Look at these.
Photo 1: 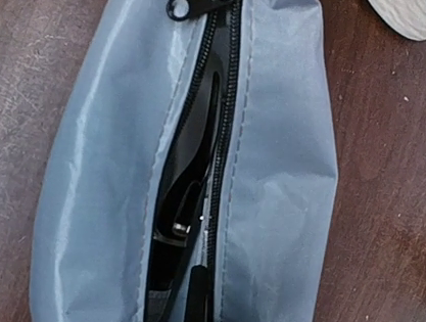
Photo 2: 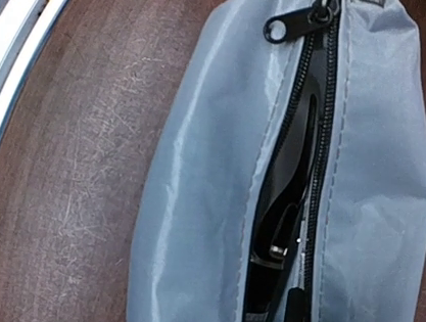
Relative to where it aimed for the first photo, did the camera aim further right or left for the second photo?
left
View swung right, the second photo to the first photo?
yes
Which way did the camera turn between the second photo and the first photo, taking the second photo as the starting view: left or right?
right
